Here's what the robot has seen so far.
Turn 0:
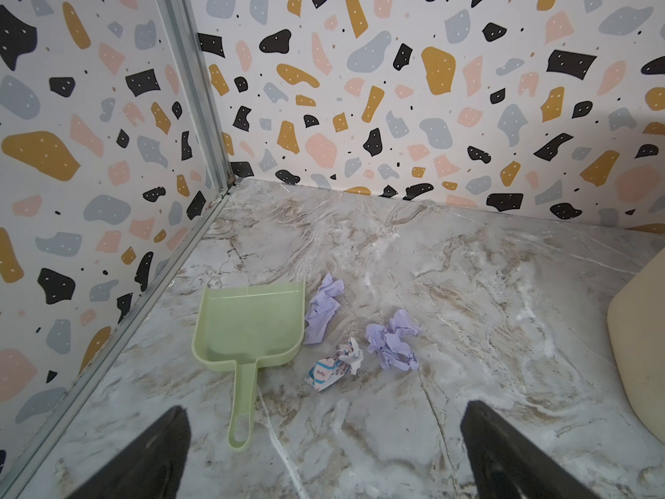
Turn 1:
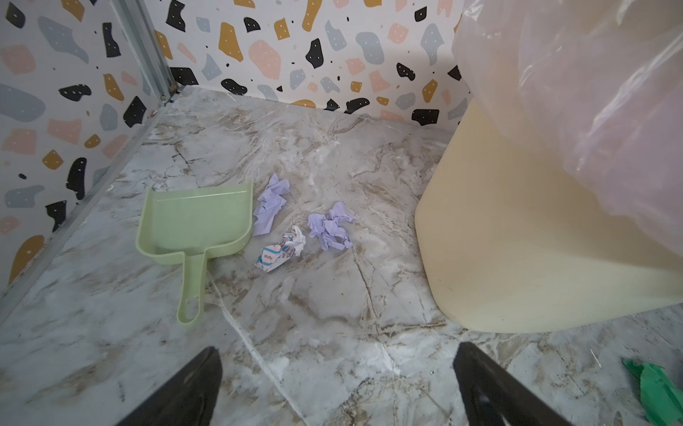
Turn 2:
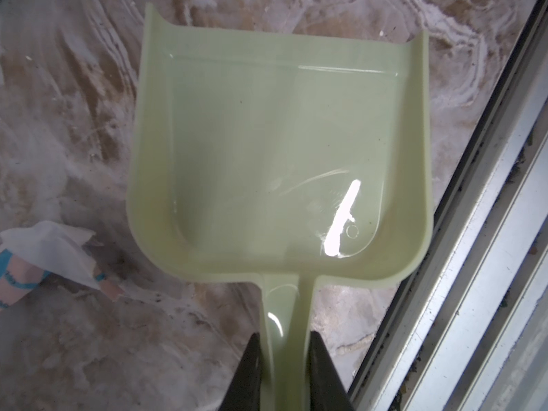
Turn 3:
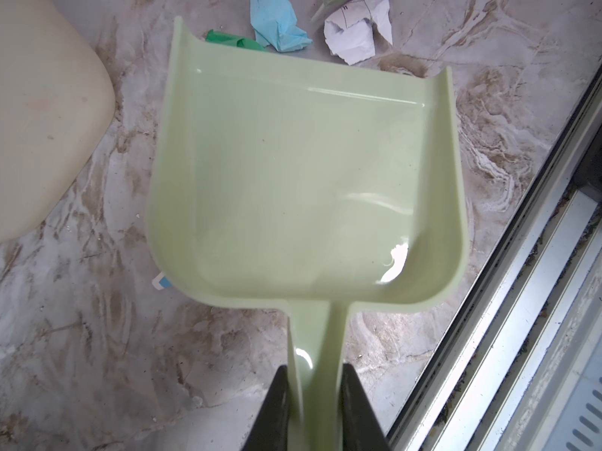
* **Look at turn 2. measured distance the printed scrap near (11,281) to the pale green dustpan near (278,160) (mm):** 147
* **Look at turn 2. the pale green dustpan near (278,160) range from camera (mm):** 116
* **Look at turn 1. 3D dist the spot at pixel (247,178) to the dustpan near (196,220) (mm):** 90
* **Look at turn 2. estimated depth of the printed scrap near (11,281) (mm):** 121
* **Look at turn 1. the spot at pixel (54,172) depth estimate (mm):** 312
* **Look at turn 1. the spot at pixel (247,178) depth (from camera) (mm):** 355
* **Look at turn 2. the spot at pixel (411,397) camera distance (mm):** 131
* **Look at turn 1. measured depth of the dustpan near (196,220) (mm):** 306
